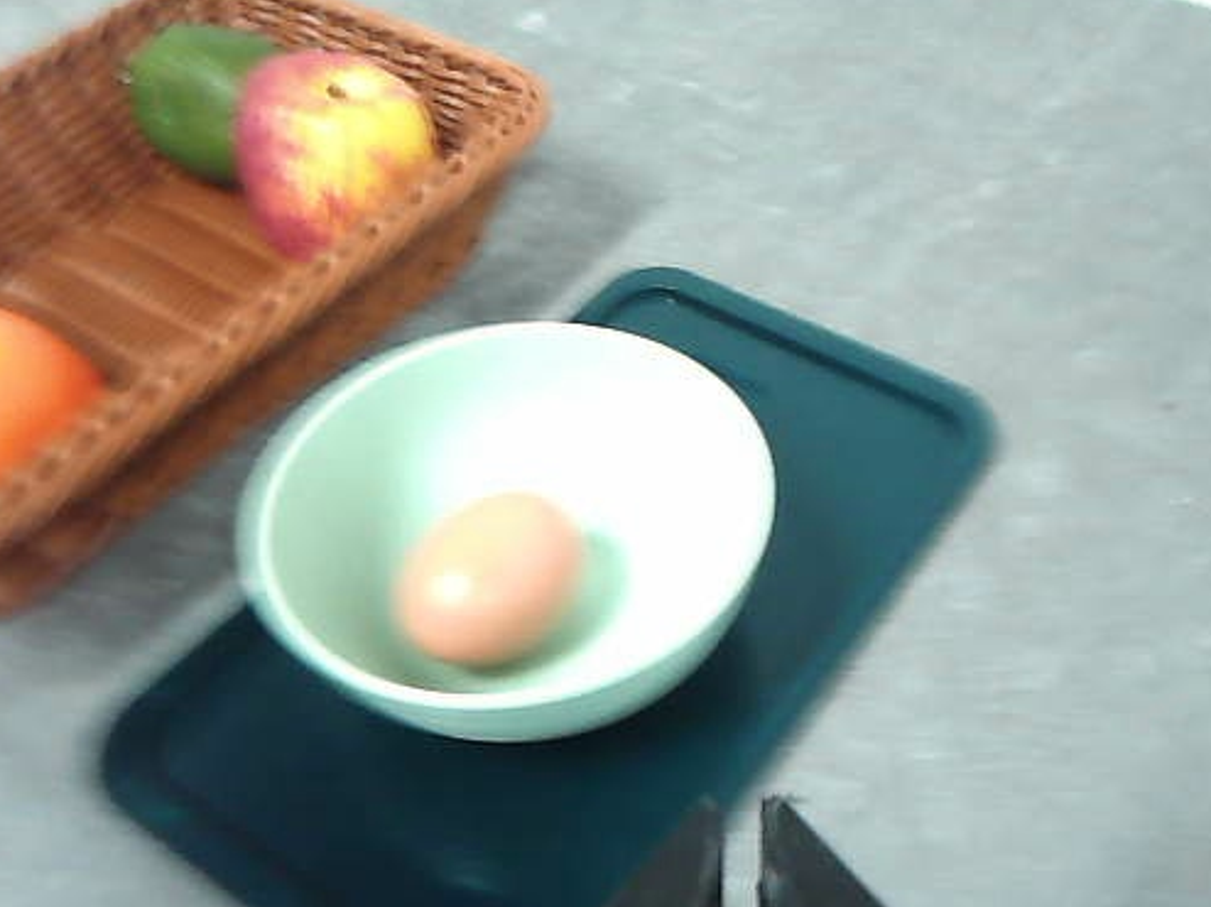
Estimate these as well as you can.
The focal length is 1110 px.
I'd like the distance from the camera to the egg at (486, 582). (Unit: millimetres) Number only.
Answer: 300
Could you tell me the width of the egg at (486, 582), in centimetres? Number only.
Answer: 5.4
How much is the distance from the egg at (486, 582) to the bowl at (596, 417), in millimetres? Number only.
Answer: 66
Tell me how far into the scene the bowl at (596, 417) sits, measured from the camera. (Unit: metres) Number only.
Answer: 0.336
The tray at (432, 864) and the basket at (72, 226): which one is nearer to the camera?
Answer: tray
